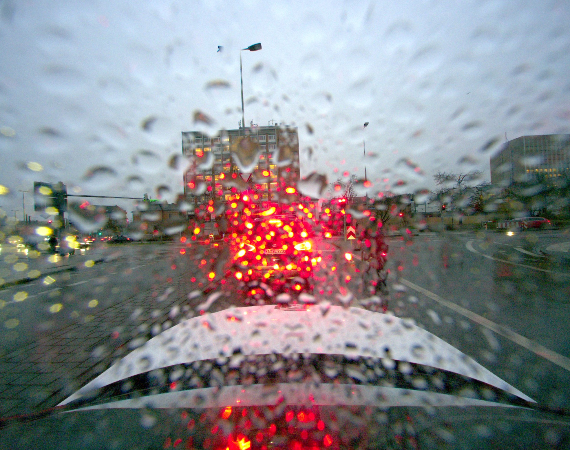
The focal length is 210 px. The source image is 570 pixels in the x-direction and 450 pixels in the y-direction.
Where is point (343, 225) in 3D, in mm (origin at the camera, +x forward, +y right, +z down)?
(12554, 3230, 101)

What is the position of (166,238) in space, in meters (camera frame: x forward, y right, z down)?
(59.69, -34.22, 3.94)

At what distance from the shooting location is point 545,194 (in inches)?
1739

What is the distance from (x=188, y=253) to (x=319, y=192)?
795 inches

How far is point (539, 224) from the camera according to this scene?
78.5 ft

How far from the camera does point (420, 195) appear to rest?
229ft

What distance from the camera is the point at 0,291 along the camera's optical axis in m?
6.22

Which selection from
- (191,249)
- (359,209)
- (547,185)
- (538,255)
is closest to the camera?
(538,255)

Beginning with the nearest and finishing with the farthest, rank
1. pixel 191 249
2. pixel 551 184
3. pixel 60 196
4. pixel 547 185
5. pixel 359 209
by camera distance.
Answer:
pixel 359 209, pixel 60 196, pixel 191 249, pixel 551 184, pixel 547 185

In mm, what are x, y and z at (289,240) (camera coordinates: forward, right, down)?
(4897, 3, 377)

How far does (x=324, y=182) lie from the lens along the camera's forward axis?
617 inches

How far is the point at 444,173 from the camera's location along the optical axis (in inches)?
1737

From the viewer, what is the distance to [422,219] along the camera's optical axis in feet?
177

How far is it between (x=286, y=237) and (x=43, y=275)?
1009cm

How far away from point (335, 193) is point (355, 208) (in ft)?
11.6

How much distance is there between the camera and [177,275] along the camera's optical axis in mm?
6192

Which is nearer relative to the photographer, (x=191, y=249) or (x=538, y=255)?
(x=538, y=255)

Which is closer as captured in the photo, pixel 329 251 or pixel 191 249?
pixel 329 251

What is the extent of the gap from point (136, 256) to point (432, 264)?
6159 centimetres

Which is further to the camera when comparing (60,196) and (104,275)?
(60,196)

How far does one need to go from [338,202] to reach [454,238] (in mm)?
9387

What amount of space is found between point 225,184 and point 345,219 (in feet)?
23.9

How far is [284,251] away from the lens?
4.85 metres
